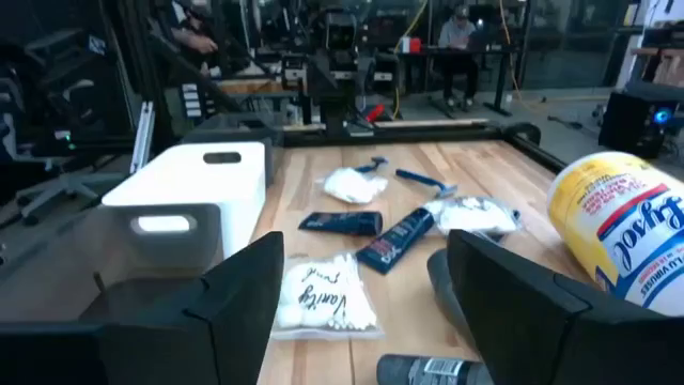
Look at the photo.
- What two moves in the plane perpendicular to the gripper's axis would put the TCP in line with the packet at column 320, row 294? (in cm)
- Left: 2.8 cm; down: 12.6 cm.
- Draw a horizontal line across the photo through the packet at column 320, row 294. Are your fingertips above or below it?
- Above.
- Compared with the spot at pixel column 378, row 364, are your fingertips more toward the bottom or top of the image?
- Top.
